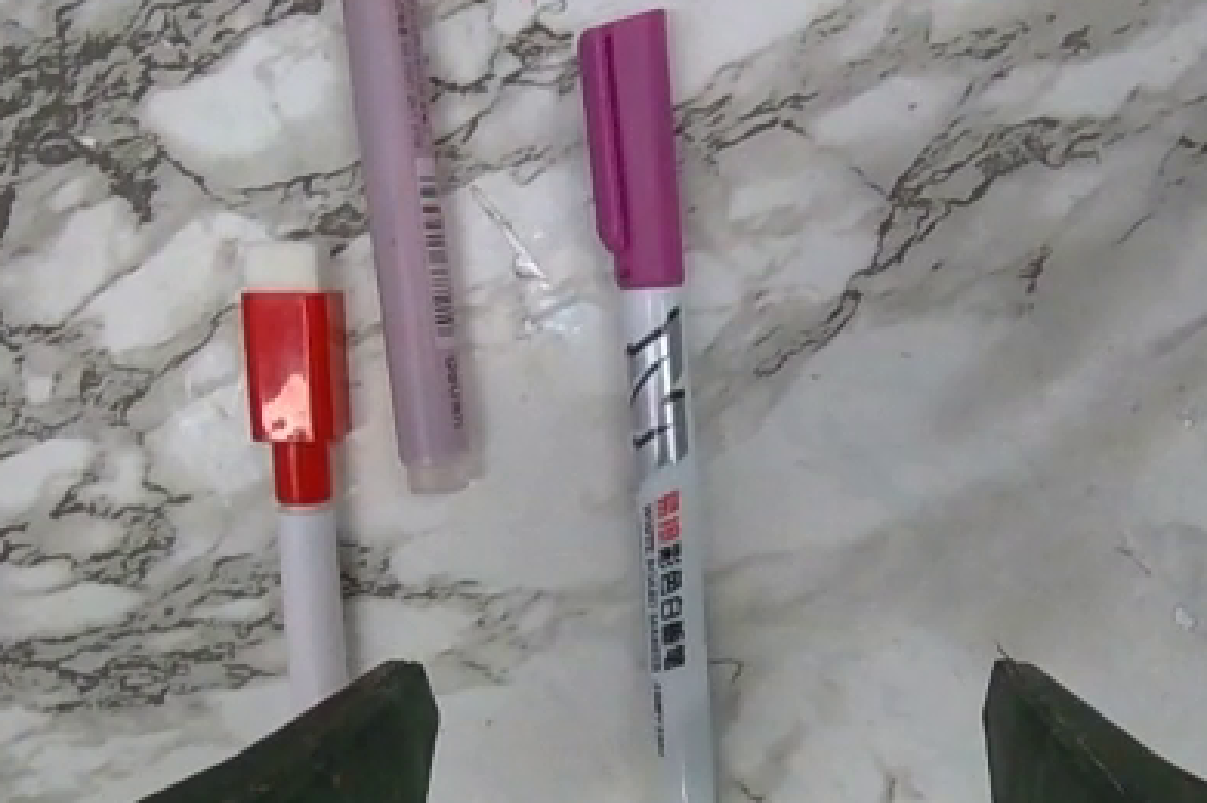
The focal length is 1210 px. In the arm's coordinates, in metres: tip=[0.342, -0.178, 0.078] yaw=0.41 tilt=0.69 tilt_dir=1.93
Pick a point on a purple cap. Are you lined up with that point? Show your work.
Purple cap: pixel (622, 57)
Spot straight below the gripper: (710, 592)
Error right in the picture ≈ -0.012 m
Error up in the picture ≈ 0.083 m
Picture right, in the arm's axes = (cos(yaw), sin(yaw)) = (cos(0.41), sin(0.41)) = (0.917, 0.399)
Picture up, in the arm's axes = (-sin(yaw), cos(yaw)) = (-0.399, 0.917)
Move = error right · picture right + error up · picture up = -0.012 · (0.917, 0.399) + 0.083 · (-0.399, 0.917) = (-0.044, 0.071) m
Goal = tip + move = (0.342, -0.178) + (-0.044, 0.071) = (0.298, -0.107) m
Length of the move = √((-0.044)² + 0.071²) = 0.084 m
Lined up (within 0.02 m)? 0.084 ≥ 0.02, so no
